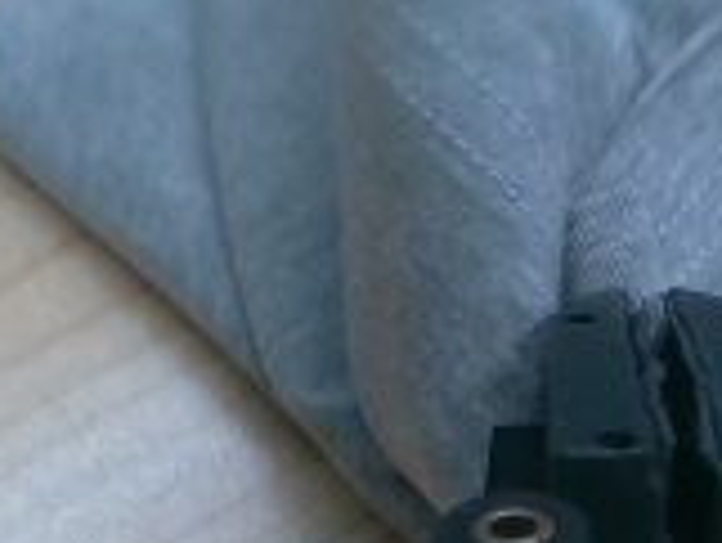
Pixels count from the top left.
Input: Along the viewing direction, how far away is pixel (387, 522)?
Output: Around 0.137 m.
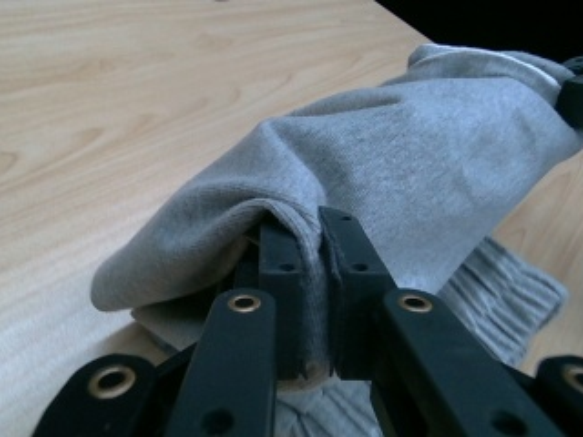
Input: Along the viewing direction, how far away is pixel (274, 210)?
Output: Around 0.089 m.
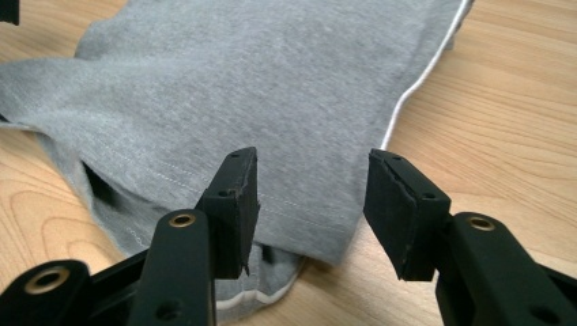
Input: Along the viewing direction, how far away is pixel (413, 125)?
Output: Around 0.172 m.
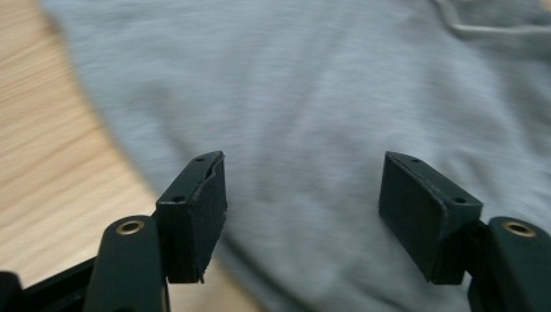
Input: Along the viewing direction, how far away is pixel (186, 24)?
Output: Around 0.182 m.
